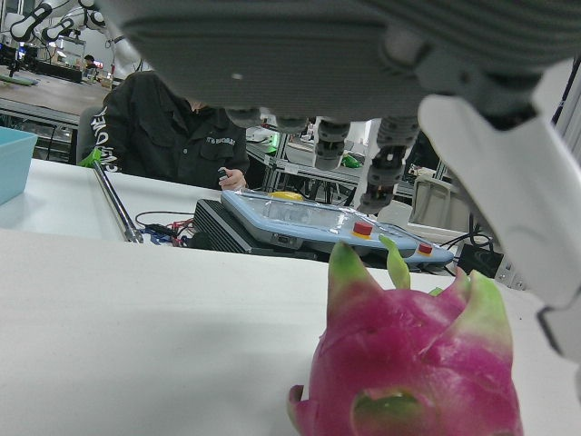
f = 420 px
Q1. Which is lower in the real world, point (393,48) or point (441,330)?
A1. point (441,330)

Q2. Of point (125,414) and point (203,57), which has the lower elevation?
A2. point (125,414)

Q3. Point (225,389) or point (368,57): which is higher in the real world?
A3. point (368,57)

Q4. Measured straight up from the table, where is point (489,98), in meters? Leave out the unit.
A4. 0.186

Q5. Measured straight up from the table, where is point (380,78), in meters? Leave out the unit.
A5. 0.186

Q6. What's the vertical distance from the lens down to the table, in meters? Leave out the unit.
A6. 0.176

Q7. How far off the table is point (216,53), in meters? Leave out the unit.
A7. 0.182

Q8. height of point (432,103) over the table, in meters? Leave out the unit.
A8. 0.183

